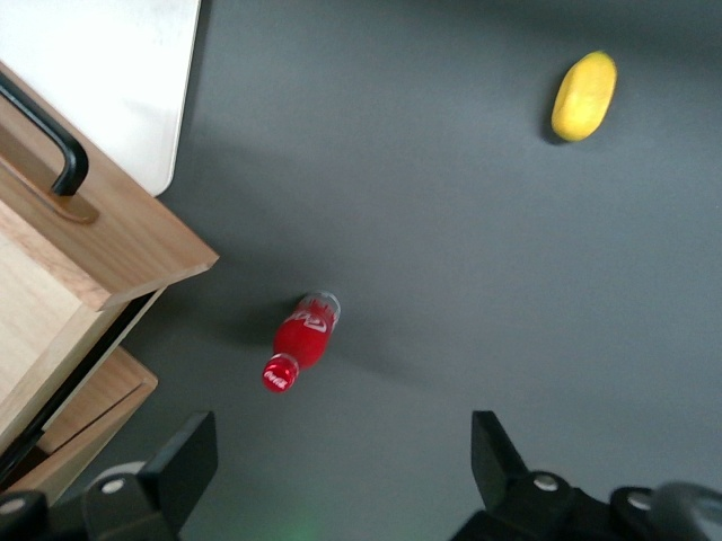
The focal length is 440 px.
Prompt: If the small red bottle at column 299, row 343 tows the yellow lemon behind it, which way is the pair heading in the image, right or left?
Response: left

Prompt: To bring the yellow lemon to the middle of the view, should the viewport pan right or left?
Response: right

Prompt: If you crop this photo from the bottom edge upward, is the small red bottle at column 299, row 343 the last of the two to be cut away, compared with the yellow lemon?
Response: no

